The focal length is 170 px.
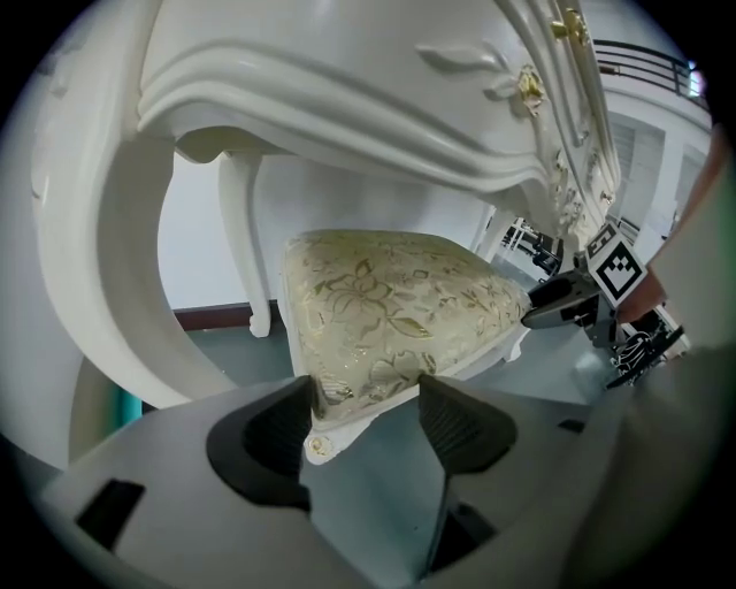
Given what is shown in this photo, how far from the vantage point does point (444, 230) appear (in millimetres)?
633

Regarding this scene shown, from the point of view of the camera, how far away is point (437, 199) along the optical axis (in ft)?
1.756

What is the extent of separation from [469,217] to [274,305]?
33.42 inches

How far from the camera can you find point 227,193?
0.240m

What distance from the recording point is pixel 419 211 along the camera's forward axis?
0.545 metres

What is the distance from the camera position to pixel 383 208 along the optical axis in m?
0.503

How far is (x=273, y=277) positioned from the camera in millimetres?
525

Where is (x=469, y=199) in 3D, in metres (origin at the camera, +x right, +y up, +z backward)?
(0.405, 0.381, -0.567)

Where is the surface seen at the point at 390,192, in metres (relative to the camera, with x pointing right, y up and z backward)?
(0.074, 0.316, -0.475)

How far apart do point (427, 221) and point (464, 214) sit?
18.4 cm

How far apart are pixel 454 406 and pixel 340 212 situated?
0.511 meters

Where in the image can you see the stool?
[391,310]

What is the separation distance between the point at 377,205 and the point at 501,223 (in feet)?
1.684

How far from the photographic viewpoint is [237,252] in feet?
1.115

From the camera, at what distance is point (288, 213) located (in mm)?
415
